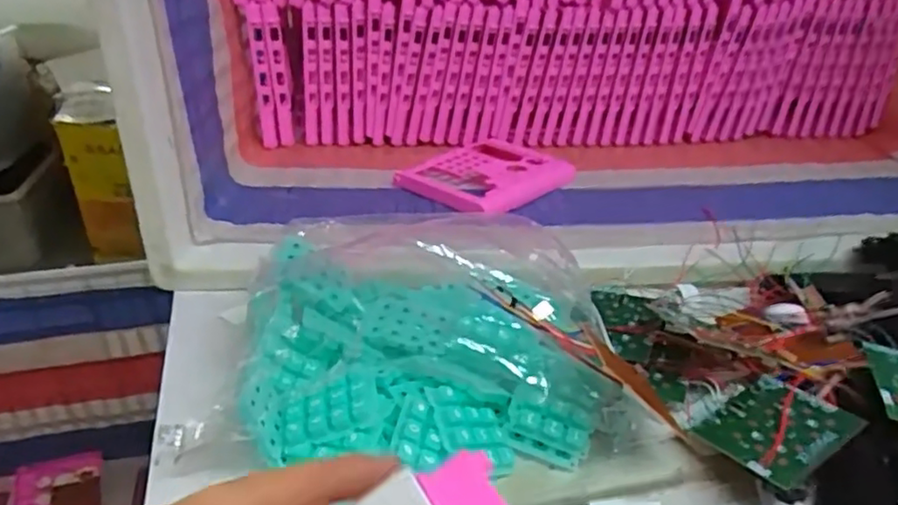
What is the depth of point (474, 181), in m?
0.711
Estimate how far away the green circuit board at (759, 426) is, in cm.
39.7
